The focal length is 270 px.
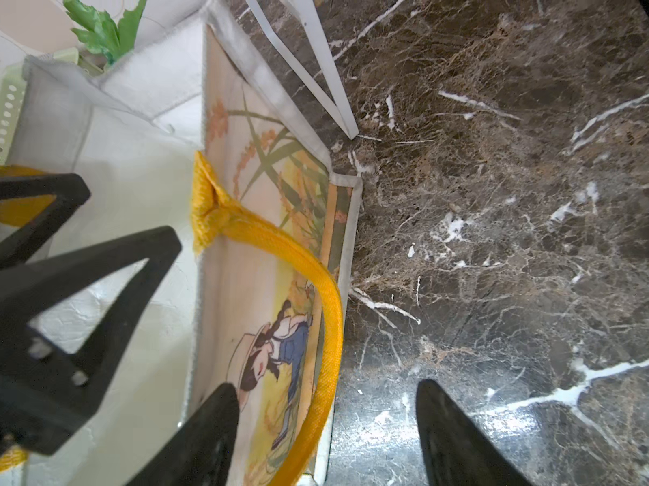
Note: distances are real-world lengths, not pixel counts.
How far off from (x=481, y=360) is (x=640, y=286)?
0.138 m

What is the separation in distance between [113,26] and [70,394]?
15.22 inches

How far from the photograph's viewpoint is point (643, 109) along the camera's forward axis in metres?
0.238

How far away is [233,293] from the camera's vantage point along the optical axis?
13.7 centimetres

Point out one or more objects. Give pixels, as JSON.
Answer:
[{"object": "yellow handle", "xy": [328, 303]}]

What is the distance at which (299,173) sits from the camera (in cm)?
21.7

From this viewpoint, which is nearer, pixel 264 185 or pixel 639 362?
pixel 264 185

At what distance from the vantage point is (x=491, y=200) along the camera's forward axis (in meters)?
0.271

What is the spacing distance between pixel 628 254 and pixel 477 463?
0.283 m

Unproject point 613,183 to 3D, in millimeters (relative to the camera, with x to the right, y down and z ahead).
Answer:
(255, -50, 239)

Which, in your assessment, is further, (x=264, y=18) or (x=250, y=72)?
(x=264, y=18)

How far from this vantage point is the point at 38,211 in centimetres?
18.1

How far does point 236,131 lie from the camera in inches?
5.45

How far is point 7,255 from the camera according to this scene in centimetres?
15.7

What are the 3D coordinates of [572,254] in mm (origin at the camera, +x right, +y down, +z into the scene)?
(221, 9, 244)

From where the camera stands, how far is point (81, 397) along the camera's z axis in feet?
0.351

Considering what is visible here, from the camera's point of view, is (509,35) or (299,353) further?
(509,35)

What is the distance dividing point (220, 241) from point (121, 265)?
4.2cm
